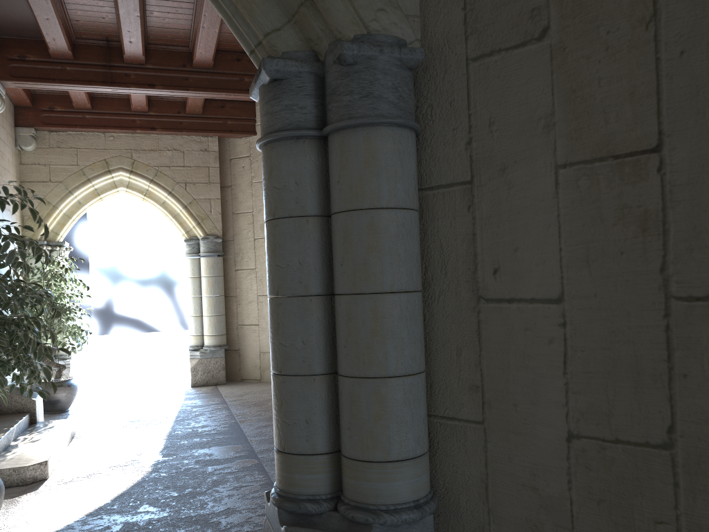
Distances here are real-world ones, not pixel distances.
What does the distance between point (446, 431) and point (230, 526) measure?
1469 mm

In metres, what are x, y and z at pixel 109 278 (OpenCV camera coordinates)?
(-3.46, -0.22, 8.64)

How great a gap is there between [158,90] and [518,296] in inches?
191

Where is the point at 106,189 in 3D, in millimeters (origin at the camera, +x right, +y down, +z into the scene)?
(-2844, -1208, 7047)

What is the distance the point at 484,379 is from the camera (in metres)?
1.72

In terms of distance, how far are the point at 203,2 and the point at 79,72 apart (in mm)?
1625

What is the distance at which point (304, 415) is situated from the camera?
1.79m

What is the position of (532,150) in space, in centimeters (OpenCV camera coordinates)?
(46, -37, 160)

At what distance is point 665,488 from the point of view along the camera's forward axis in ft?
4.59

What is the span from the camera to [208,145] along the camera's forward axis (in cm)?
724

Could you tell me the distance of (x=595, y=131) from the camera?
1.48 meters

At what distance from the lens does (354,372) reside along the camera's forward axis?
1.71 metres

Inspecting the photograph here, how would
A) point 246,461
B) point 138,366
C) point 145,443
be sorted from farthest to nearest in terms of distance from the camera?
point 138,366 → point 145,443 → point 246,461

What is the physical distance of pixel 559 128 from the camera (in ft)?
5.06

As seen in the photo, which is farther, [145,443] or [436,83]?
[145,443]

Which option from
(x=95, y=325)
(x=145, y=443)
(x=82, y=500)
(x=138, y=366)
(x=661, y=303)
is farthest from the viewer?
(x=138, y=366)

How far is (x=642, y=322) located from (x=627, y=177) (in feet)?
1.11

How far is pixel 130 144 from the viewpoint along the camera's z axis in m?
6.98

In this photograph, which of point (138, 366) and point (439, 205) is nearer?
point (439, 205)

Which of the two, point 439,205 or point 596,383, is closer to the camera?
point 596,383

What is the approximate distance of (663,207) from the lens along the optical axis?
4.53ft

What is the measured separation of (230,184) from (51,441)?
13.4 feet

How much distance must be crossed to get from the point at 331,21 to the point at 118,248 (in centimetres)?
773
